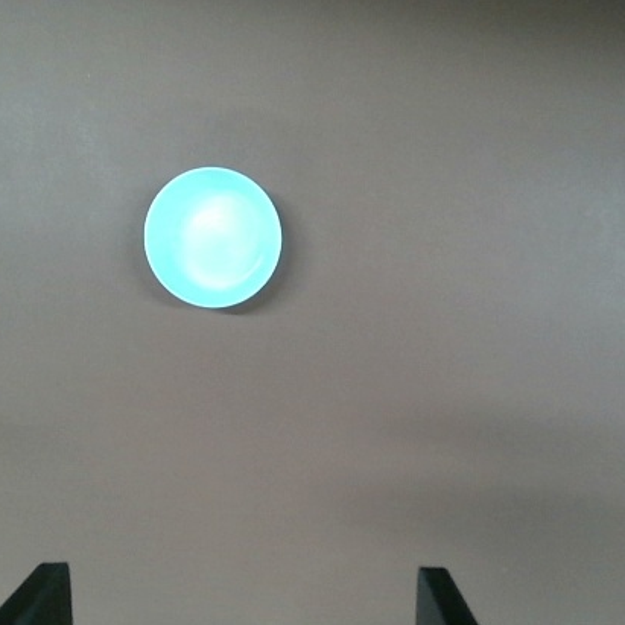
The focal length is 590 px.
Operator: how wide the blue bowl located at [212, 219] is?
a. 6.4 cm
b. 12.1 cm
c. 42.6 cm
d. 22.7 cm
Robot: b
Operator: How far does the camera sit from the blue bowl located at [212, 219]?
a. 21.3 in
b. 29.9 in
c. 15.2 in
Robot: a
